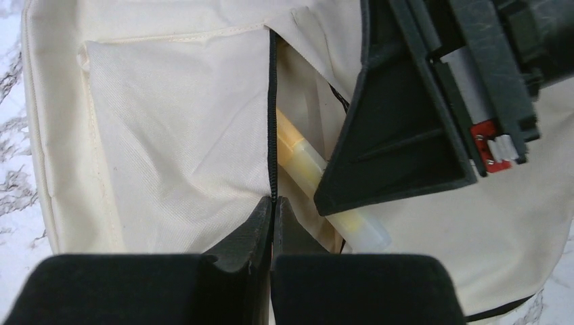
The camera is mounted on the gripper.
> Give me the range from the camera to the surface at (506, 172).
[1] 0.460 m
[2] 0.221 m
[2]
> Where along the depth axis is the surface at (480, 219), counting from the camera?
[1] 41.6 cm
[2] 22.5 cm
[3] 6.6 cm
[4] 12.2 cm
[2]
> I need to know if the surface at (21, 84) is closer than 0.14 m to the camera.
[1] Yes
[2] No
[2]
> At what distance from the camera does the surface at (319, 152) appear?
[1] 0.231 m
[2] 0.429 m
[1]
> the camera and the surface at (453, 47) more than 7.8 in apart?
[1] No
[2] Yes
[1]
